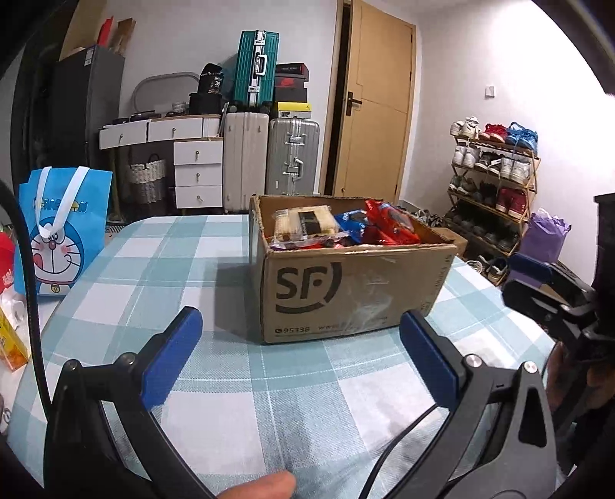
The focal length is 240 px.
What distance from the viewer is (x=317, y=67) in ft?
6.499

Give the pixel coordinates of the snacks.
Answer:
(346, 227)

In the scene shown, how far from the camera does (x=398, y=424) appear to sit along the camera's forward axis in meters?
0.167

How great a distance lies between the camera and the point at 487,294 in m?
0.385

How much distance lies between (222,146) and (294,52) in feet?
4.270

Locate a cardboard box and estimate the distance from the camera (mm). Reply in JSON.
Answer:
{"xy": [346, 292], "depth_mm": 239}

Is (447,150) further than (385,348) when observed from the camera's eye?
Yes

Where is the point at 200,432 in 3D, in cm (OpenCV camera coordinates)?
(-9.3, 17.3, 14.5)

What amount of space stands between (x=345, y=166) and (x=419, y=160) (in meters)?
1.014

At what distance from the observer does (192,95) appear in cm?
152.5

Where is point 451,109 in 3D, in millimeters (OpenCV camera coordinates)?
(1681, -1508, 1960)

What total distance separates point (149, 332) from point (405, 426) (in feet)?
1.034

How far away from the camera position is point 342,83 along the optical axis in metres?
2.098

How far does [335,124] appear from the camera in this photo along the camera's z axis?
2.318 meters

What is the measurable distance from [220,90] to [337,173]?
1511 mm

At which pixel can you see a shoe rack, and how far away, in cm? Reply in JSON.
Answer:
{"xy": [499, 181], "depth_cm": 142.6}

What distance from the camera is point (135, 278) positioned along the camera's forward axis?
12.97 inches

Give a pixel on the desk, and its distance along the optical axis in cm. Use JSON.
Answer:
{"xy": [127, 265], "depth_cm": 35.8}

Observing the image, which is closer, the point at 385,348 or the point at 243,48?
the point at 385,348

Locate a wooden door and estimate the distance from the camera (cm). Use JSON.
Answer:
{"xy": [373, 108], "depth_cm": 228.5}

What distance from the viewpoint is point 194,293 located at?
12.89 inches

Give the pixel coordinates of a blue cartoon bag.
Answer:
(62, 230)

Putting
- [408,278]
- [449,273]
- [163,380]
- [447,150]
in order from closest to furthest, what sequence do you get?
[163,380] < [408,278] < [449,273] < [447,150]
